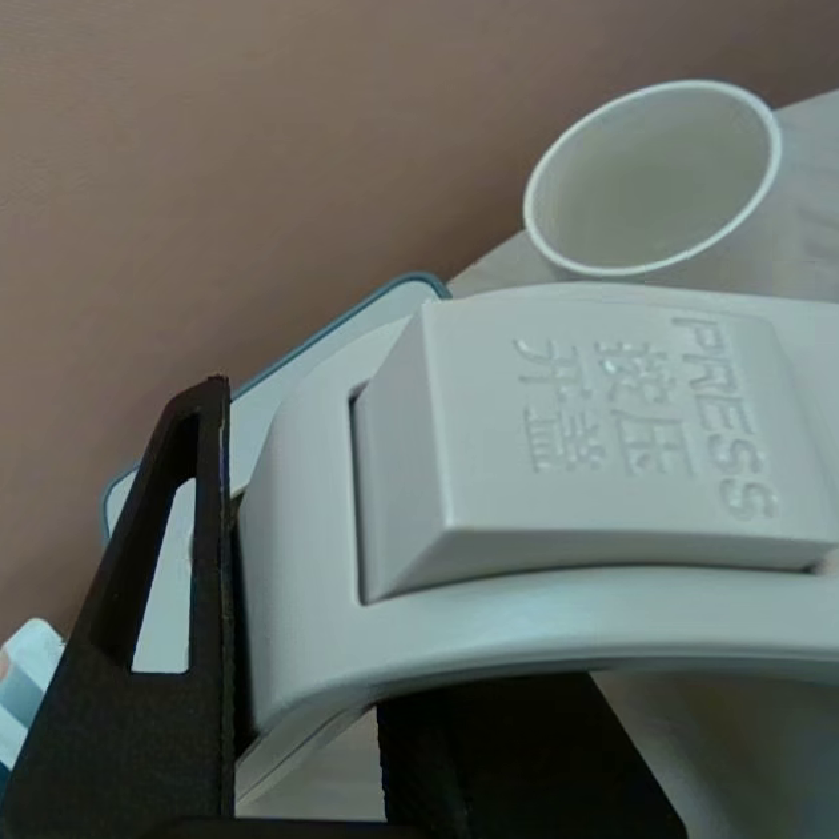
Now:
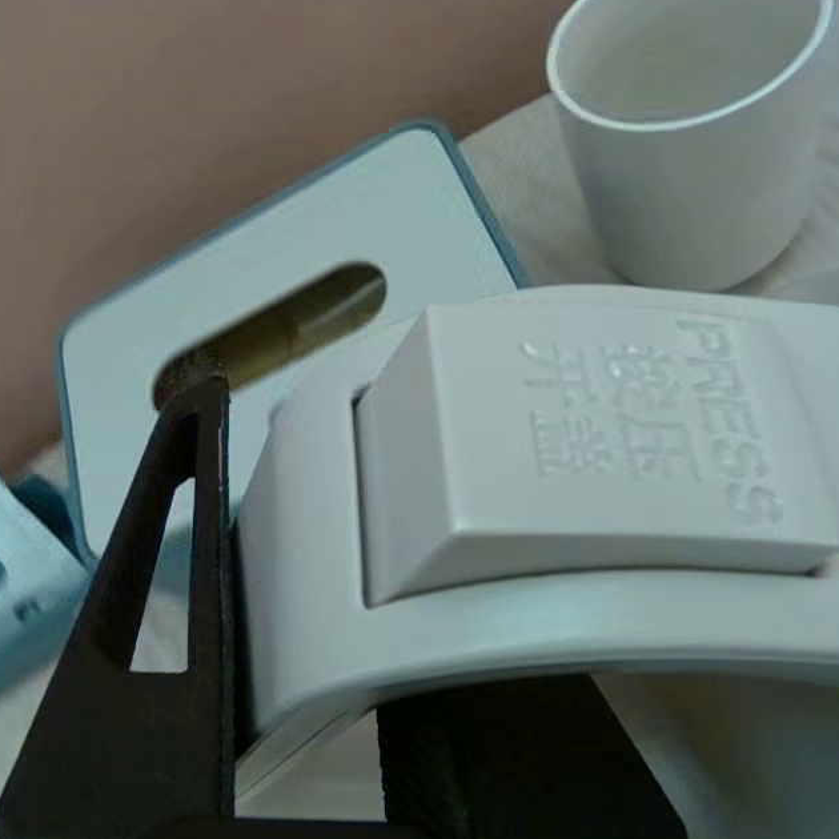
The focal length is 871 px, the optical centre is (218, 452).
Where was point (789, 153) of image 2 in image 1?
[765, 276]
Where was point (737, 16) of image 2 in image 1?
[696, 155]
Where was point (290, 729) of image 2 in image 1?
on the gripper
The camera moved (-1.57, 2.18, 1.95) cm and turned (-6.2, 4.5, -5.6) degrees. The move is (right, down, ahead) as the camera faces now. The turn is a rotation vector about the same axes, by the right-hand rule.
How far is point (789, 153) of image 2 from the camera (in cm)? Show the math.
Match in image 1: (765, 276)
Lens distortion: small
With the camera's turn undone = (765, 276) rotated by (6.2, -4.5, 5.6) degrees = (704, 236)
Shift in x = 704 − 789 = -85 px
Pixels from centre = 704 − 218 = 486 px
Depth = (focal length × move right − pixels from centre × move ahead) / shift = (871 × (-1.57) − 486 × 1.95) / (-85) = (-1367.47 − 947.7) / (-85) = -2315.17 / (-85) = 27.2 cm
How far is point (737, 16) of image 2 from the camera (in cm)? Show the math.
Match in image 1: (696, 155)
Lens distortion: small
With the camera's turn undone = (696, 155) rotated by (6.2, -4.5, 5.6) degrees = (658, 106)
Shift in y = 106 − 16 = 90 px
Pixels from centre = 106 − 452 = -346 px
Depth = (focal length × move down − pixels from centre × move ahead) / shift = (871 × 2.18 − (-346) × 1.95) / 90 = (1898.78 − (-674.7)) / 90 = 2573.48 / 90 = 28.6 cm
